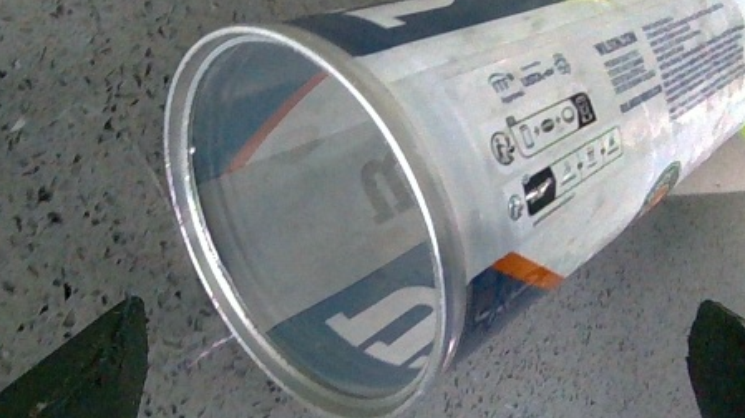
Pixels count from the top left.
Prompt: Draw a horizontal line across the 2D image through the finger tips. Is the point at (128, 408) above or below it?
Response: below

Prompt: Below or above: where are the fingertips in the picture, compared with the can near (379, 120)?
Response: below

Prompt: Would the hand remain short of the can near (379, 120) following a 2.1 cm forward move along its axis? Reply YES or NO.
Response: NO

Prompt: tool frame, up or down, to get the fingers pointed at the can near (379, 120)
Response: up

